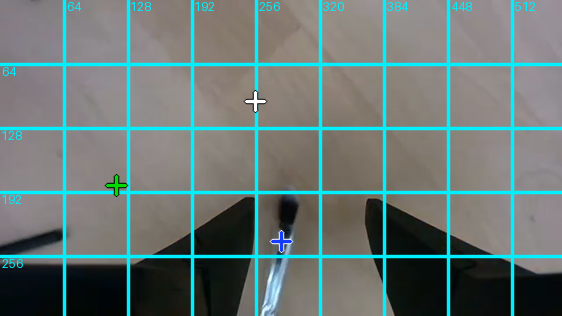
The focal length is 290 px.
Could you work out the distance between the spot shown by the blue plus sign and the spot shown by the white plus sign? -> 6 centimeters.
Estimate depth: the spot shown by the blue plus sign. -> 12 centimeters.
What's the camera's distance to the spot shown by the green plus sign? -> 12 centimeters.
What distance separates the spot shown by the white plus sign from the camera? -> 11 centimeters.
